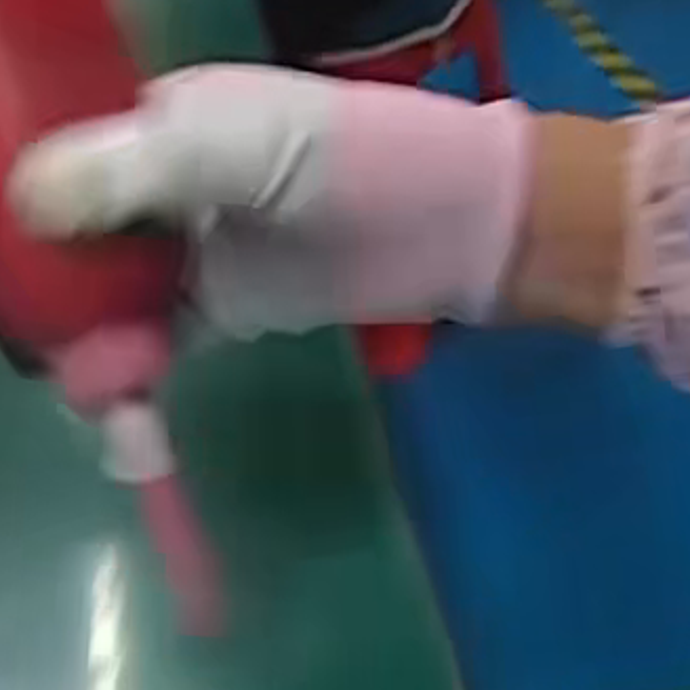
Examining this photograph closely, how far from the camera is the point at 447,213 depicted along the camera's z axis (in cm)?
36.2

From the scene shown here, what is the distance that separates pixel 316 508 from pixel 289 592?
33 millimetres

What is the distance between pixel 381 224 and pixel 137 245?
63 mm

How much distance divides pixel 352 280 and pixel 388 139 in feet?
0.137

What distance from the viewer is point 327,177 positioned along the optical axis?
0.353m

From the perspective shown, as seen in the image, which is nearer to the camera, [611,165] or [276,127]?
[276,127]

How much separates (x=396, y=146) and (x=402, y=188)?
13 mm

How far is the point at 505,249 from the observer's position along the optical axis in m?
0.373

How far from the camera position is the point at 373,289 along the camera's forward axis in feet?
1.260

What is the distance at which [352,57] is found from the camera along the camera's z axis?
1809mm

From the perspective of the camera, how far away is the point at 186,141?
1.141ft

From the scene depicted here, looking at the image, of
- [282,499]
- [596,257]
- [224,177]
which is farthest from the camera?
[282,499]

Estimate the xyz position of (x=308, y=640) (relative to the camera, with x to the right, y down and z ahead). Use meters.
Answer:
(-0.014, 0.109, 0.535)

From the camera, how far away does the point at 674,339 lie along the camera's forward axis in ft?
1.280

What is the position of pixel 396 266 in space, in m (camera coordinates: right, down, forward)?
(0.014, -0.021, 0.376)

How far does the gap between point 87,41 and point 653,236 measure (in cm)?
15.6

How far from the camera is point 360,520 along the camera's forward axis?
0.526 metres

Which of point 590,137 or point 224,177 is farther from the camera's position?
point 590,137

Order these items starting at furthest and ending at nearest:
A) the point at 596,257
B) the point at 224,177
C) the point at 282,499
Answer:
the point at 282,499, the point at 596,257, the point at 224,177

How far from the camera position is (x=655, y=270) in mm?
376

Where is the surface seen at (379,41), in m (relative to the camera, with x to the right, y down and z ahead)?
(0.045, -0.393, 1.797)

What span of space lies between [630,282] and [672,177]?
0.102 ft

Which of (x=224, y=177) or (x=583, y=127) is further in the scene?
(x=583, y=127)
